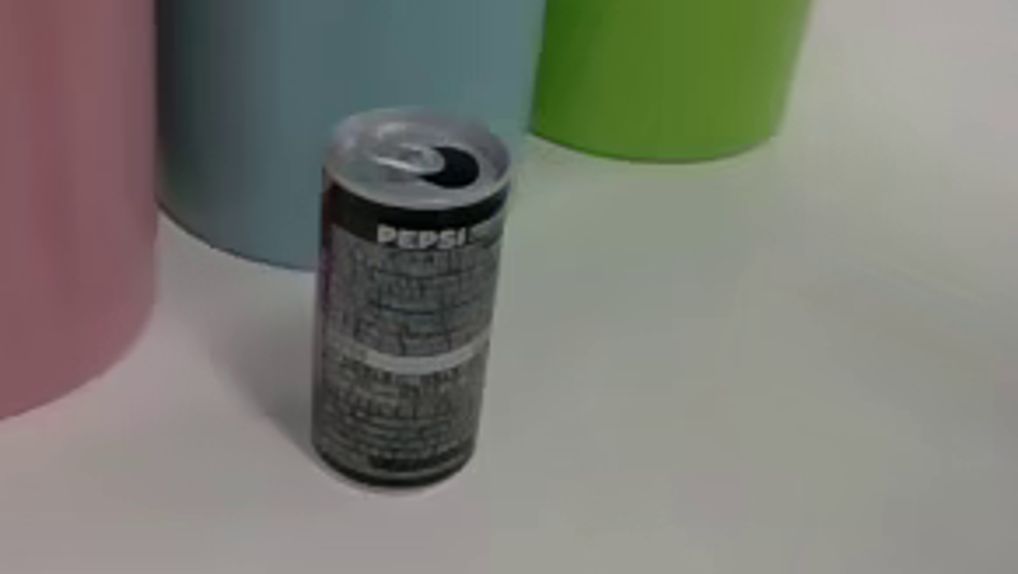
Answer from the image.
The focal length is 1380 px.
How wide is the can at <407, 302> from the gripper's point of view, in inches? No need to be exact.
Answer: 2 inches.
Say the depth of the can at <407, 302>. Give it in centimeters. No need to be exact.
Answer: 37 centimeters.
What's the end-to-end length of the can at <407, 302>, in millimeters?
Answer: 112 millimeters.
